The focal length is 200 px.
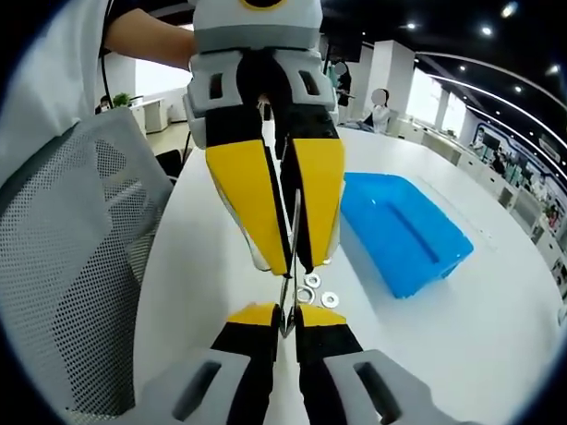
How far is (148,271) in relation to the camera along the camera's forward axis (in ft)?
0.497

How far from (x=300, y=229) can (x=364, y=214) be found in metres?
0.164

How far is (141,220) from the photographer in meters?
0.213

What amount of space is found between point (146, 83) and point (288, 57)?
499.2cm

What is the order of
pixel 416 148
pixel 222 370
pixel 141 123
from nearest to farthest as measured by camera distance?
pixel 222 370
pixel 416 148
pixel 141 123

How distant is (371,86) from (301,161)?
186.43 inches

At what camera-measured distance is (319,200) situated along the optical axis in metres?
0.068

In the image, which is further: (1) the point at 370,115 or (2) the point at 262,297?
(1) the point at 370,115

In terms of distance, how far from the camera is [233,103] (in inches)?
2.87

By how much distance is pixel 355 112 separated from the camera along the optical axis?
3.827 metres

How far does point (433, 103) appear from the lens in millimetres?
3412

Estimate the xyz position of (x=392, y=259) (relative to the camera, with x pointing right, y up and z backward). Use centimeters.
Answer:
(10.6, -4.5, -16.4)

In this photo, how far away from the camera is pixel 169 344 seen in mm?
104

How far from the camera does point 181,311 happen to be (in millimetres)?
129

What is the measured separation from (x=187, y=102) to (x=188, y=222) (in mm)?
169

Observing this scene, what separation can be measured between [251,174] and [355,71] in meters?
4.904

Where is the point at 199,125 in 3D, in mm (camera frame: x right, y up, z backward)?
(-35, 37, -71)

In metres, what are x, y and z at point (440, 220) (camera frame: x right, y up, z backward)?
(0.211, -0.009, -0.200)

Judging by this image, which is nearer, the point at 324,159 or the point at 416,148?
the point at 324,159

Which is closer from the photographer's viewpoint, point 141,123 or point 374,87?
point 141,123

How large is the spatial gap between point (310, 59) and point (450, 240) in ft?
0.832

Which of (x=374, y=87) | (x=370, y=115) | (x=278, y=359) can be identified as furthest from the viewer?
(x=374, y=87)

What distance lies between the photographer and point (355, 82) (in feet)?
11.567
